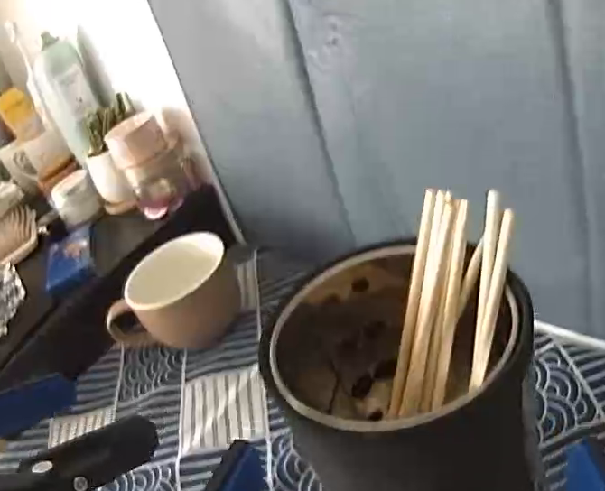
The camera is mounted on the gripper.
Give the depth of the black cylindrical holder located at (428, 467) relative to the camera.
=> 17.9 centimetres.
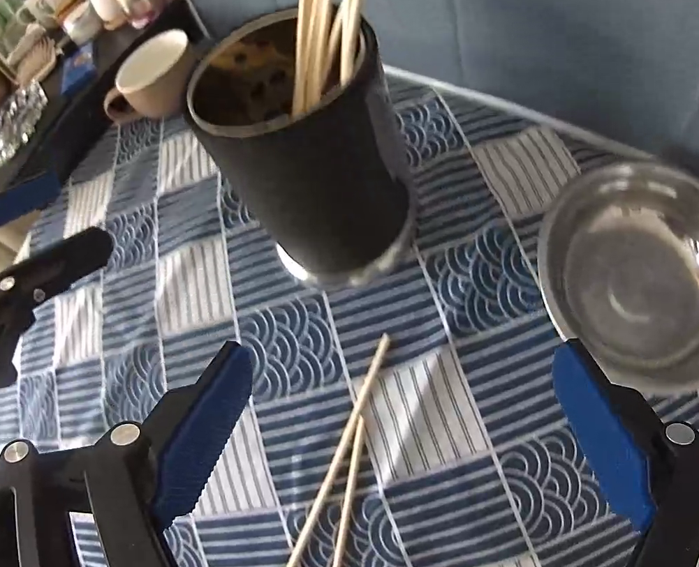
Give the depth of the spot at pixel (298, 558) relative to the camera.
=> 24.6 centimetres.
